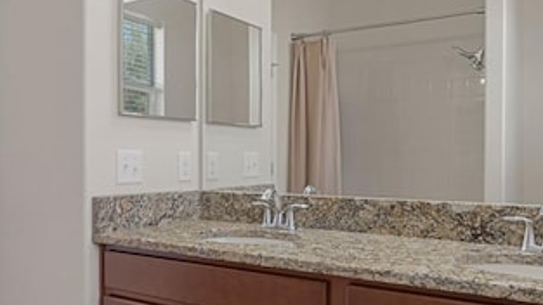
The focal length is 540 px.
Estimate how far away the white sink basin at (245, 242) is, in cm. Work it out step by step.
Edges: (205, 239), (294, 242)
Physical size ≈ 32.1 cm
Apparent size = √((294 − 205)² + (242 − 239)²) = 89 px
Depth = focal length × physical size / apparent size = 540 × 32.1 / 89 = 194.8 cm
